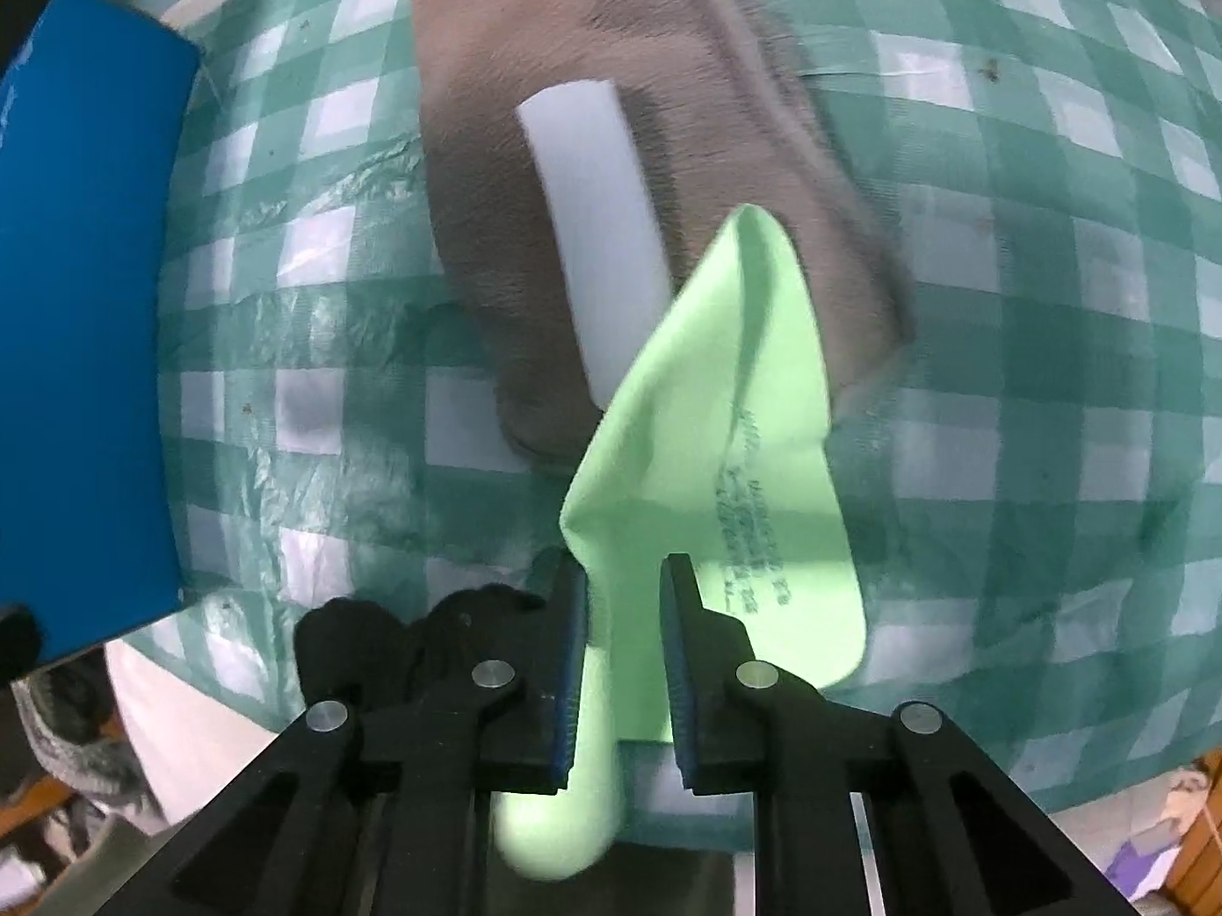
* **width of the white label:** 0.8 inches.
* **the light green cloth depth:** 4.6 inches.
